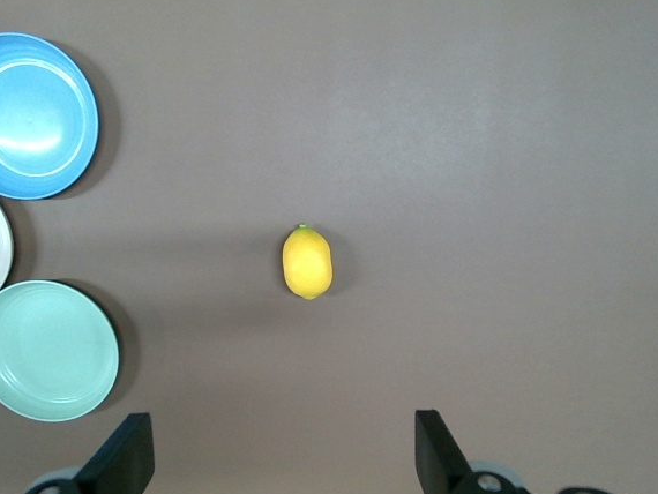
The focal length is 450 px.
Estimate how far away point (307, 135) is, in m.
0.558
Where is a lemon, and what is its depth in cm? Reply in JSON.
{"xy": [307, 259], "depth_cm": 52.4}
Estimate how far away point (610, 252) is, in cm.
56.7
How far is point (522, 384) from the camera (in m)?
0.598
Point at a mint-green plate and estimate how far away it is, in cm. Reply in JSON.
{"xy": [46, 351], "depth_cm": 60.5}
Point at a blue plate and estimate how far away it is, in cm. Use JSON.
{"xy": [20, 117], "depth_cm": 56.0}
